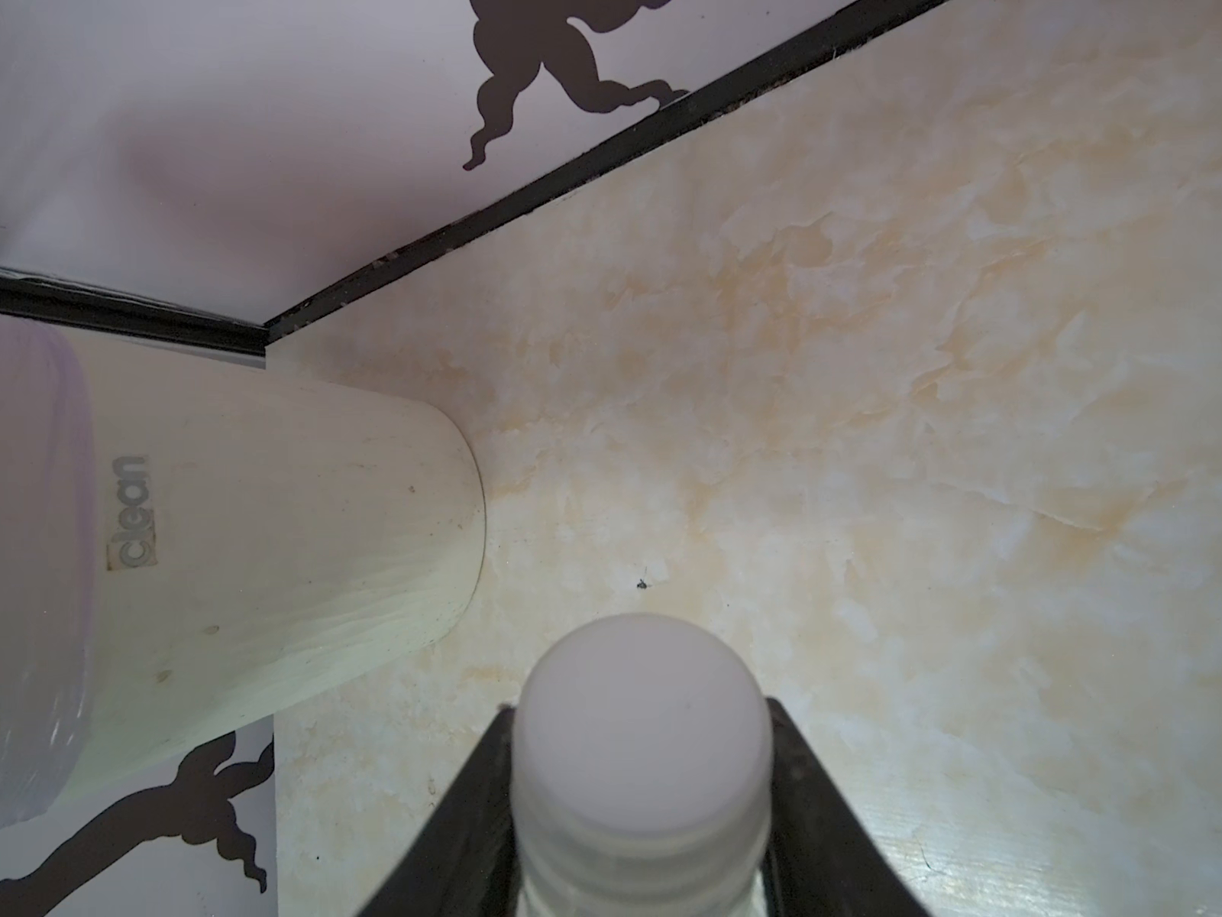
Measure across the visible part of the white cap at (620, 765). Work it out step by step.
Actual size ~ 3.7 cm
Endpoints: (512, 765), (771, 765)
Apparent size = 771 - 512 = 259 px
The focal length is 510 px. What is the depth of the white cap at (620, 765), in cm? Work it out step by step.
Depth = focal length * actual size / apparent size = 510 * 3.7 / 259 = 7.3 cm
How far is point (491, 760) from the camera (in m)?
0.08
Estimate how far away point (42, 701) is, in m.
0.22
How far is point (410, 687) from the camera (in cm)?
48.7
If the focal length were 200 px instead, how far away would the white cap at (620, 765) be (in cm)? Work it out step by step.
Depth = focal length * actual size / apparent size = 200 * 3.7 / 259 = 2.9 cm
